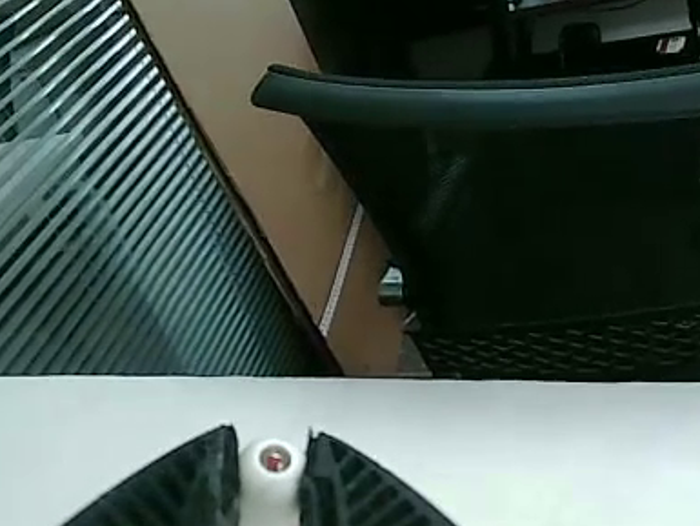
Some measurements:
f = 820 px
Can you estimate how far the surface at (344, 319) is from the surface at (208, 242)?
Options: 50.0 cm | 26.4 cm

26.4 cm

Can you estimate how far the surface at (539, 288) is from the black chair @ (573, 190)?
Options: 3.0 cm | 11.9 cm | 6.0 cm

11.9 cm

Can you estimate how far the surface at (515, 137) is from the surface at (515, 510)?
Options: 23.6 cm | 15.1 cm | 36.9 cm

23.6 cm

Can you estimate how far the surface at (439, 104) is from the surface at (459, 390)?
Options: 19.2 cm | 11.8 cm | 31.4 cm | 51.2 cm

19.2 cm

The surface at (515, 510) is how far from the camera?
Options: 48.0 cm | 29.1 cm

48.0 cm

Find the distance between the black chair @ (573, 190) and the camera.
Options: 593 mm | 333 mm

593 mm

